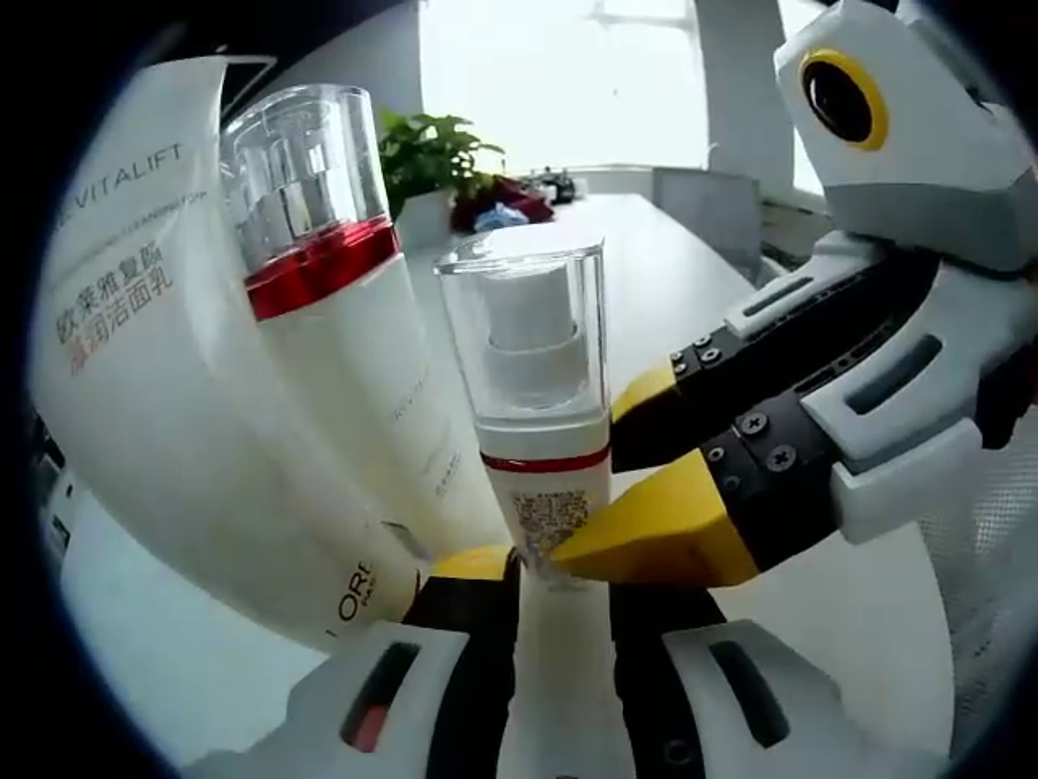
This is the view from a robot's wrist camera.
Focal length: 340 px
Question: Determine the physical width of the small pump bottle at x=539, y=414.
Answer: About 2.8cm.

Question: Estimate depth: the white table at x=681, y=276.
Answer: About 38.2cm.

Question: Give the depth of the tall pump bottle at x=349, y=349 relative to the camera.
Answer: About 6.2cm.

